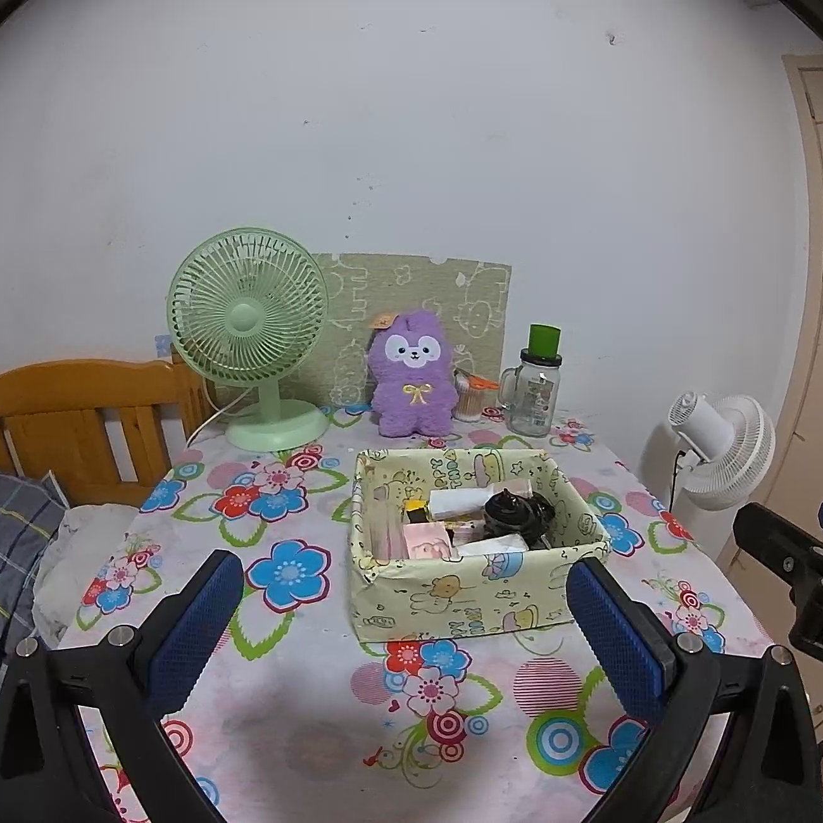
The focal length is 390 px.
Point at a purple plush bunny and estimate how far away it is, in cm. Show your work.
Location: (411, 355)
Opposite edges: (376, 378), (450, 371)
Apparent size = √((450 − 376)² + (378 − 371)²) = 74 px
True size ≈ 12.3 cm
Distance = focal length × true size / apparent size = 390 × 12.3 / 74 = 64.8 cm
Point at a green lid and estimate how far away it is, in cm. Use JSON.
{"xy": [544, 338], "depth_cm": 58.4}
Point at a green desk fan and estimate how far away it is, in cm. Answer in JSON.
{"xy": [249, 298], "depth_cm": 42.4}
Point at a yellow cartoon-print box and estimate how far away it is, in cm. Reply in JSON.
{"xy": [492, 592], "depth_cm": 26.1}
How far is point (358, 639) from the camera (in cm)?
29.0
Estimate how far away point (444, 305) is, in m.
0.681
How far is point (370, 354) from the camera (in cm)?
64.4
